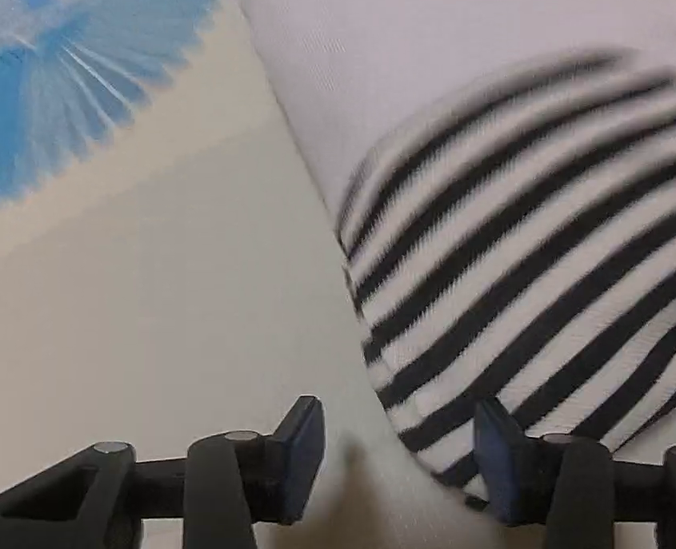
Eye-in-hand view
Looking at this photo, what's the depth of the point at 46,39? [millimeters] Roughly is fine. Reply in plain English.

368 millimeters.

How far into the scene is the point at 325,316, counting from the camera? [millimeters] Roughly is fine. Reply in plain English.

Close to 238 millimeters.

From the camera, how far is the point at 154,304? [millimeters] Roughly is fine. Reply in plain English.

250 millimeters, roughly.

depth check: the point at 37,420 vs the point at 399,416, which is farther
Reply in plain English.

The point at 37,420, it's more distant.

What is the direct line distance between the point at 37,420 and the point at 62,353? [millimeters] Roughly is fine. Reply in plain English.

Roughly 35 millimeters in a straight line.

